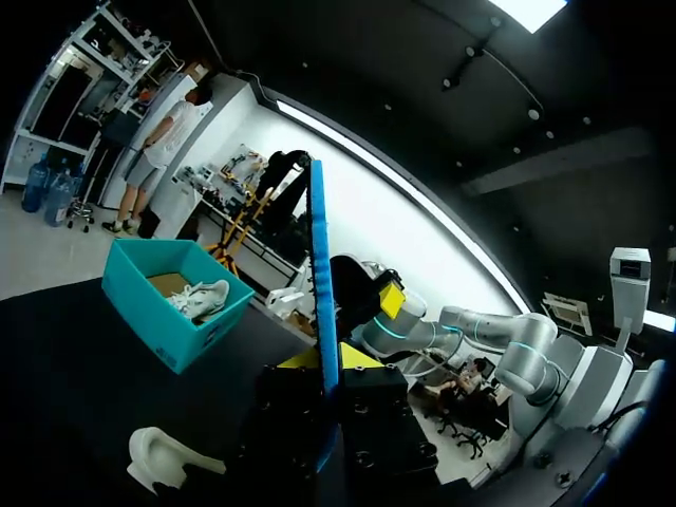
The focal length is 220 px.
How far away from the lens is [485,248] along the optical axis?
3.00 metres

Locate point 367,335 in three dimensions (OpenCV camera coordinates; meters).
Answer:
(0.073, 0.178, 0.495)

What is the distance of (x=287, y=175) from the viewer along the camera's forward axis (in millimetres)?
2874

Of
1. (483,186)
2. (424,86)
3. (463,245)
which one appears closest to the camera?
(424,86)

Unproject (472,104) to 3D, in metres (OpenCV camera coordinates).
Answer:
(1.463, -1.656, 1.615)

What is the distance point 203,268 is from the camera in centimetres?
66.3

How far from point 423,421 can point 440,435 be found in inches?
14.72

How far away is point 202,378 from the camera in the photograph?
37.1cm

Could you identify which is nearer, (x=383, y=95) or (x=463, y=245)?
(x=383, y=95)

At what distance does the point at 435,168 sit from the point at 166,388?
11.646 feet

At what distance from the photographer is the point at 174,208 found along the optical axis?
230.7cm

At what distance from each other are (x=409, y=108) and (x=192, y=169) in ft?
10.47

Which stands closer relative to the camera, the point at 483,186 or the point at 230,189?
the point at 483,186

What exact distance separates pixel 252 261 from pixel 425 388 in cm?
339.5

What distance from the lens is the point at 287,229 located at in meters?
2.78

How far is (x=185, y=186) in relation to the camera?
232.2 centimetres

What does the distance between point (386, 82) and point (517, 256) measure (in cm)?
354.5

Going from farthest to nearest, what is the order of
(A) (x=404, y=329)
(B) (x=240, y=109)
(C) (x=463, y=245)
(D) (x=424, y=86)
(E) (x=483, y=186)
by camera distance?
1. (C) (x=463, y=245)
2. (B) (x=240, y=109)
3. (E) (x=483, y=186)
4. (D) (x=424, y=86)
5. (A) (x=404, y=329)

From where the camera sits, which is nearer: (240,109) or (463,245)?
(240,109)

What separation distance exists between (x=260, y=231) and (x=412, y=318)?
259.9 cm

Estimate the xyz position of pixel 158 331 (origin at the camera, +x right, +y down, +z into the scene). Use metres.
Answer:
(-0.345, 0.141, 0.318)

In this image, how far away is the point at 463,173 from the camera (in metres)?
2.77

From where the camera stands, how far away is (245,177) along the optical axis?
3.07 meters
